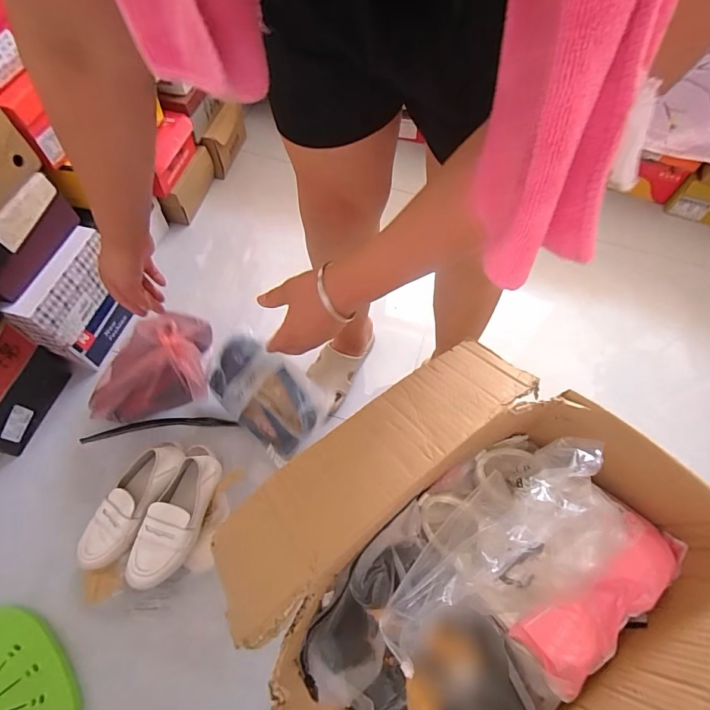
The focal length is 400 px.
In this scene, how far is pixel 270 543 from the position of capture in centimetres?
37.3

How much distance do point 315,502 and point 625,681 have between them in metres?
0.391

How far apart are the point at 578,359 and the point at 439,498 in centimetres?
198.1

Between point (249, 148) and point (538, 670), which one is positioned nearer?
point (538, 670)

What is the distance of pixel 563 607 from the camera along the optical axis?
438mm

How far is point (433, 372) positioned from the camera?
0.470 m

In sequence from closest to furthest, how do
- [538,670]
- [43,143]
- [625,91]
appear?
[625,91] < [538,670] < [43,143]

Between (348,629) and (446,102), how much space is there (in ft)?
1.946

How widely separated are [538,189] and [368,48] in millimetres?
366

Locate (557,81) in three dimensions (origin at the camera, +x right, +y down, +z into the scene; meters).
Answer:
(0.063, -0.083, 0.129)

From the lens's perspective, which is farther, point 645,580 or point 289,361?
point 289,361

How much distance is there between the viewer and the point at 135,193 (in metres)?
0.467

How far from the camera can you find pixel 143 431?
83.0 cm

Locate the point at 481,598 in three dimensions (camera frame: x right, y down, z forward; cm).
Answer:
(15.3, 29.5, 44.9)

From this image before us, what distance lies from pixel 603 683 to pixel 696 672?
11.9cm

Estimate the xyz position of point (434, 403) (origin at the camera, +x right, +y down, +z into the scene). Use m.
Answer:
(0.088, 0.057, 0.437)

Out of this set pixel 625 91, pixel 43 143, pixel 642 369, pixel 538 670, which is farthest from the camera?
pixel 642 369

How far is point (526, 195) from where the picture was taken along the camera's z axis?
0.159 m

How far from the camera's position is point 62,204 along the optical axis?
846 millimetres

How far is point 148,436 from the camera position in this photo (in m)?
0.835

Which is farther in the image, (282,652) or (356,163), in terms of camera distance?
(356,163)

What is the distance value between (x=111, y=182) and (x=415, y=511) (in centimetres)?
50.5

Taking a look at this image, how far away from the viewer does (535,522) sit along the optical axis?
405 mm
